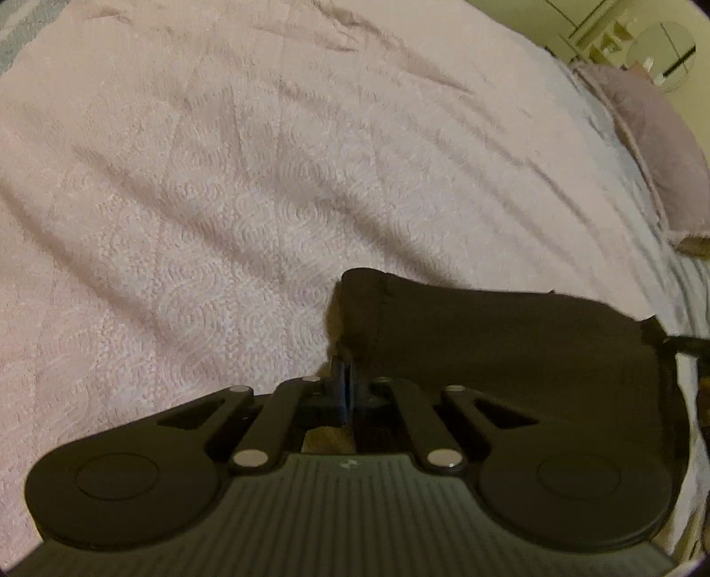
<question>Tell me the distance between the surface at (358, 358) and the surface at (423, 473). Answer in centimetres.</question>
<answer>That's roughly 8.8 centimetres.</answer>
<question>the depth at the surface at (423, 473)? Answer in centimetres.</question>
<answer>Around 6.0 centimetres.</answer>
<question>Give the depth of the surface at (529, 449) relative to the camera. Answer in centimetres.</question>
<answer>6.1 centimetres from the camera.</answer>
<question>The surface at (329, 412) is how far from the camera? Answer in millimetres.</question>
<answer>The surface at (329, 412) sits about 96 millimetres away.</answer>
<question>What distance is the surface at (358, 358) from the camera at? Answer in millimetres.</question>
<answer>I'd estimate 147 millimetres.</answer>
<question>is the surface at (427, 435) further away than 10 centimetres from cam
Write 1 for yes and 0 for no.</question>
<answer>0</answer>
